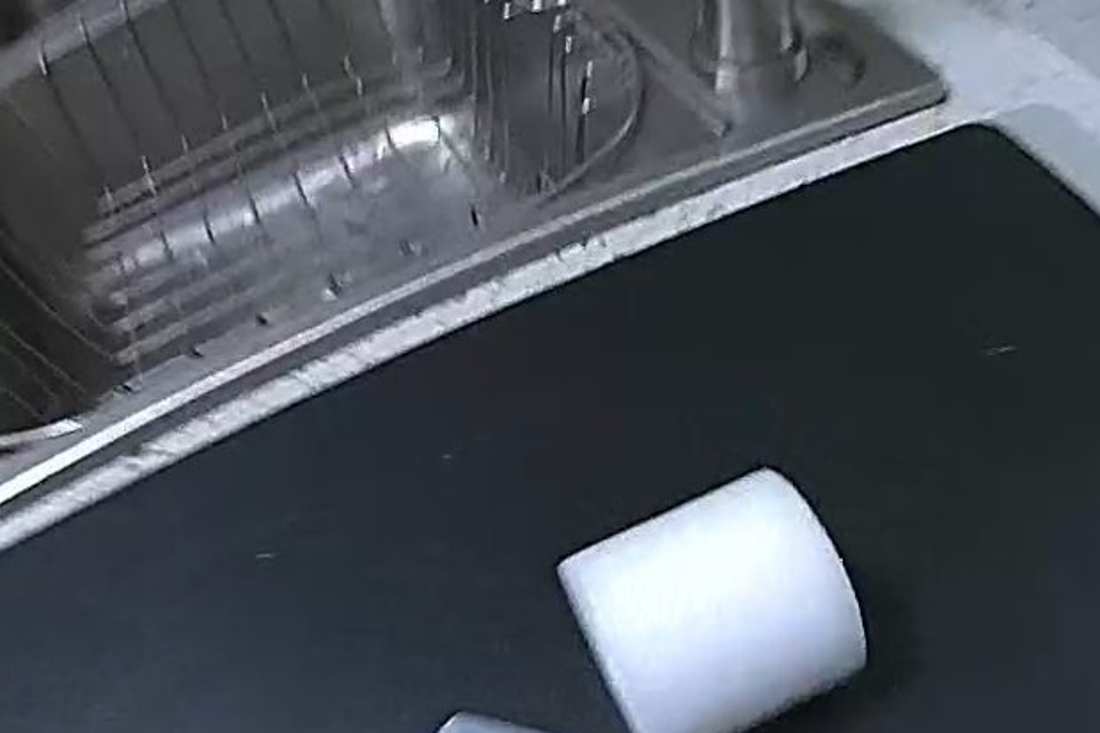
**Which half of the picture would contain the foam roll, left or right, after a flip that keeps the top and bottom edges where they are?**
left

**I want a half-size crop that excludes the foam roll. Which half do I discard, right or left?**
right

